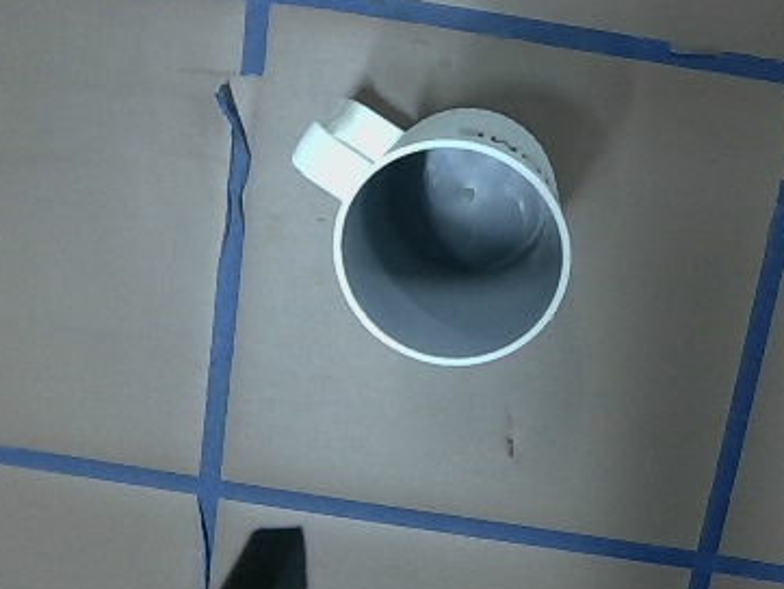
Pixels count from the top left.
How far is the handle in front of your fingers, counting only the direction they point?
It's 205 mm.
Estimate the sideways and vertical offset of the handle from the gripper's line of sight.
82 mm to the left and 48 mm up.
